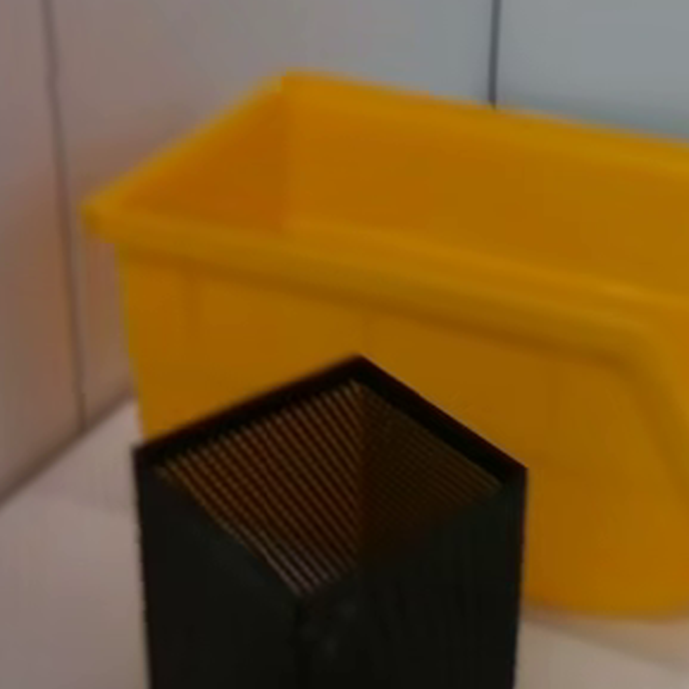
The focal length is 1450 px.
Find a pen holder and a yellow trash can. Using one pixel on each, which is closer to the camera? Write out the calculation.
Pen holder: pixel (330, 525), depth ≈ 41.6 cm
Yellow trash can: pixel (575, 284), depth ≈ 56.0 cm
Comparison: 41.6 < 56.0
Closer: pen holder
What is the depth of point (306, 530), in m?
0.410
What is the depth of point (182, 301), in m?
0.460
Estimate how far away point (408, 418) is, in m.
0.391
